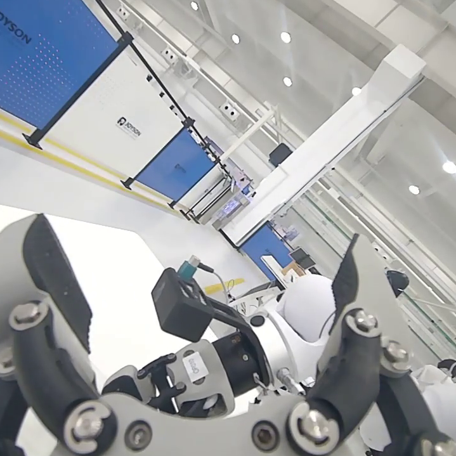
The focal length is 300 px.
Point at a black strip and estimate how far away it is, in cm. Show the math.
Location: (127, 37)
Opposite edges: (29, 143), (132, 38)
Size in the image = sqrt((132 - 29)**2 + (143 - 38)**2) = 147 px
True size ~ 119.7 cm
Depth = focal length * true size / size in the image = 300 * 119.7 / 147 = 244.3 cm
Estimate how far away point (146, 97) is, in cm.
298.6
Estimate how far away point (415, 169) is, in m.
5.022
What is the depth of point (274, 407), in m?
0.064
